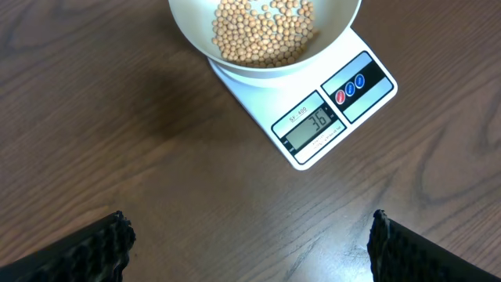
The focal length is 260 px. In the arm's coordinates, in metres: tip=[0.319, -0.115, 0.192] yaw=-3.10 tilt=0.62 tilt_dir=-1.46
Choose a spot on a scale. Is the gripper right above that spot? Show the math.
Scale: at (308, 106)
Where the gripper would land: (259, 198)
Offset right in the picture ≈ 0.054 m
Offset up in the picture ≈ 0.103 m
Picture right, in the arm's axes = (cos(yaw), sin(yaw)) = (cos(-3.10), sin(-3.10)) = (-0.999, -0.042)
Picture up, in the arm's axes = (-sin(yaw), cos(yaw)) = (0.042, -0.999)
Move = offset right * picture right + offset up * picture up = 0.054 * (-0.999, -0.042) + 0.103 * (0.042, -0.999) = (-0.050, -0.105) m
Target = tip + move = (0.319, -0.115) + (-0.050, -0.105) = (0.269, -0.220) m
Distance to move = sqrt((-0.050)^2 + (-0.105)^2) = 0.116 m
Lined up (within 0.02 m)? 0.116 >= 0.02, so no
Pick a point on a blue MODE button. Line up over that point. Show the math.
Blue MODE button: at (358, 78)
Where the gripper would land: (259, 198)
Offset right in the picture ≈ 0.113 m
Offset up in the picture ≈ 0.134 m
Picture right, in the arm's axes = (cos(yaw), sin(yaw)) = (cos(-3.10), sin(-3.10)) = (-0.999, -0.042)
Picture up, in the arm's axes = (-sin(yaw), cos(yaw)) = (0.042, -0.999)
Move = offset right * picture right + offset up * picture up = 0.113 * (-0.999, -0.042) + 0.134 * (0.042, -0.999) = (-0.107, -0.139) m
Target = tip + move = (0.319, -0.115) + (-0.107, -0.139) = (0.212, -0.254) m
Distance to move = sqrt((-0.107)^2 + (-0.139)^2) = 0.175 m
Already lined up (within 0.02 m)? 0.175 >= 0.02, so no
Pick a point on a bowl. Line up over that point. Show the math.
Bowl: at (193, 12)
Where the gripper would land: (259, 198)
Offset right in the picture ≈ -0.066 m
Offset up in the picture ≈ 0.187 m
Picture right, in the arm's axes = (cos(yaw), sin(yaw)) = (cos(-3.10), sin(-3.10)) = (-0.999, -0.042)
Picture up, in the arm's axes = (-sin(yaw), cos(yaw)) = (0.042, -0.999)
Move = offset right * picture right + offset up * picture up = -0.066 * (-0.999, -0.042) + 0.187 * (0.042, -0.999) = (0.074, -0.184) m
Target = tip + move = (0.319, -0.115) + (0.074, -0.184) = (0.393, -0.299) m
Distance to move = sqrt(0.074^2 + (-0.184)^2) = 0.198 m
Already lined up (within 0.02 m)? 0.198 >= 0.02, so no
